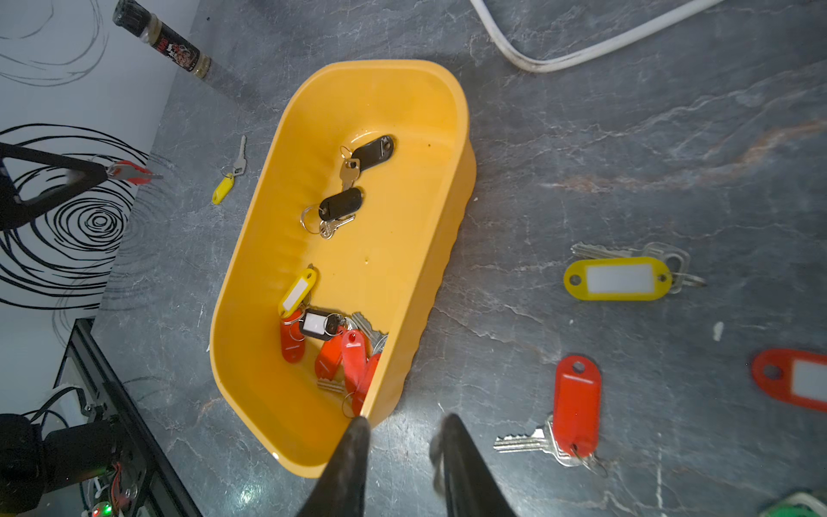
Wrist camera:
Estimate the width of the yellow-tagged key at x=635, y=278: is it above 4 cm? Format: JSON

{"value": false}

In the picture, would the yellow tag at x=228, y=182 be moved right or left to get to the yellow-tagged key? Format: JSON

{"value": "right"}

Tell me whether the yellow-tagged key has to head closer to the camera or farther from the camera to reach the yellow tag. Format: JSON

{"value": "farther"}

